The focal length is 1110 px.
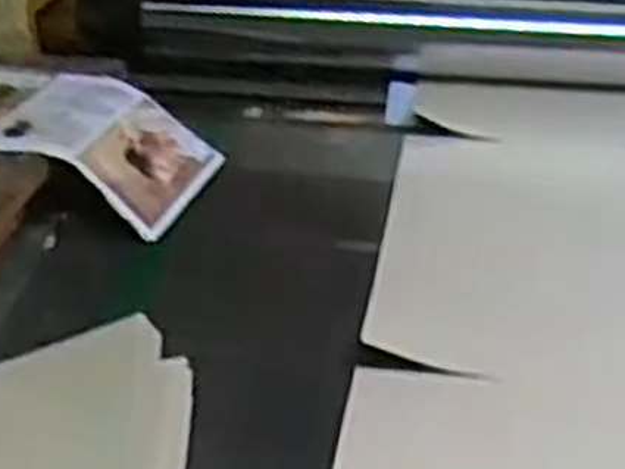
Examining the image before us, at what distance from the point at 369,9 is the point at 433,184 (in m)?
0.401

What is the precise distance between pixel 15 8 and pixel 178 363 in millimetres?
798

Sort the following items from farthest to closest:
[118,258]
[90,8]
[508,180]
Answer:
[90,8]
[508,180]
[118,258]

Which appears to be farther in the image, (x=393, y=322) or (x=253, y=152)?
(x=253, y=152)

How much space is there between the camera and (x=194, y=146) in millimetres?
1253

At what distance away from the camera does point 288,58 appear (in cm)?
156.6

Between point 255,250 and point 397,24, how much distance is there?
63.1 cm

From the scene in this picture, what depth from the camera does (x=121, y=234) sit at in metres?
1.123

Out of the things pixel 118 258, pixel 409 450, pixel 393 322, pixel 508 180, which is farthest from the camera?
pixel 508 180

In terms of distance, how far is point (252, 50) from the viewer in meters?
1.556

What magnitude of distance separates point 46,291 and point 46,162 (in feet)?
0.410

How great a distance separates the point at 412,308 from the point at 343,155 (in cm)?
31.1

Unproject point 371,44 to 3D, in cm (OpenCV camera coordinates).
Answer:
(8.2, -26.5, 155.4)

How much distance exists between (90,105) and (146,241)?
0.590ft

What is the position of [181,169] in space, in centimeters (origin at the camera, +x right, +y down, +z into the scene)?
(-14.0, -6.9, 120.8)

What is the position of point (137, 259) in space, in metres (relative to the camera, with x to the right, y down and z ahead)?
(-0.175, 0.025, 1.127)

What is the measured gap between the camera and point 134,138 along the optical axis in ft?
3.933

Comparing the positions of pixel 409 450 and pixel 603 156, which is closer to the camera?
pixel 409 450

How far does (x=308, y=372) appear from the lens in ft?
2.946

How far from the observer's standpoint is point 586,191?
1.214m

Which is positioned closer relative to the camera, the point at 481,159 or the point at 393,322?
the point at 393,322

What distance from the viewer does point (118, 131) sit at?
1.186 meters

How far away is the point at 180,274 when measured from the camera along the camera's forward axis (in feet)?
3.303
